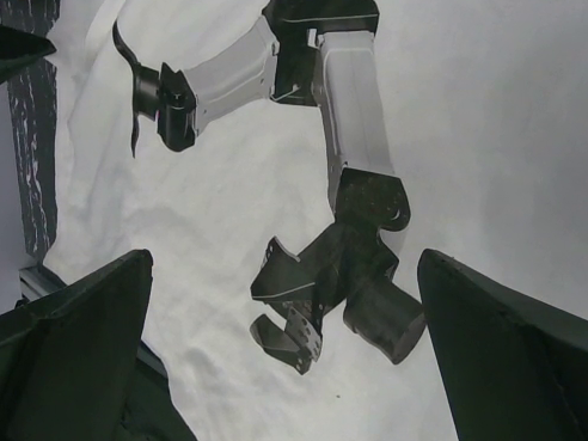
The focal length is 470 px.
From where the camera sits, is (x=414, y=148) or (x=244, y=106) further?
(x=244, y=106)

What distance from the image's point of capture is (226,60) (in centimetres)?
28.5

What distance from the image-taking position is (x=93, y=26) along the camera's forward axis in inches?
16.67

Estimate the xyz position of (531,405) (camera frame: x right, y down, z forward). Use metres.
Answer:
(0.042, 0.033, 0.083)

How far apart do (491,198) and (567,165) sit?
0.094 ft

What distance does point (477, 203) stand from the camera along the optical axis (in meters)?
0.183

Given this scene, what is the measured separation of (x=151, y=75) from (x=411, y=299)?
0.264 m

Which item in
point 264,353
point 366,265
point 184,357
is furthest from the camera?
point 184,357

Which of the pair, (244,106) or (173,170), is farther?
(173,170)

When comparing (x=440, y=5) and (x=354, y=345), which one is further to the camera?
(x=354, y=345)

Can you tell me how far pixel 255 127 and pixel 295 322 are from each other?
0.382 ft

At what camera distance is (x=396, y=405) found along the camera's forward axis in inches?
9.01

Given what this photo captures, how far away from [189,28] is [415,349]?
246 mm

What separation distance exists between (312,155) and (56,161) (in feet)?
1.418

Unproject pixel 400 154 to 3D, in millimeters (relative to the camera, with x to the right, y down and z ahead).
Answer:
(47, -29, 204)

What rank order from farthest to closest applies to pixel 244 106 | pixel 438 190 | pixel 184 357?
pixel 184 357, pixel 244 106, pixel 438 190

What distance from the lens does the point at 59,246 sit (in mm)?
594

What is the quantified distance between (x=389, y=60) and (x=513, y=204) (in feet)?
0.264

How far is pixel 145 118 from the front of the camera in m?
0.375

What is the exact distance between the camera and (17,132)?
670mm

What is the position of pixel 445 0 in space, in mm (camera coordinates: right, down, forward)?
(59, -86, 179)

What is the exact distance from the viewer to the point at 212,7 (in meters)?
0.289

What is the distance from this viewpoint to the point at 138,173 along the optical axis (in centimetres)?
40.0
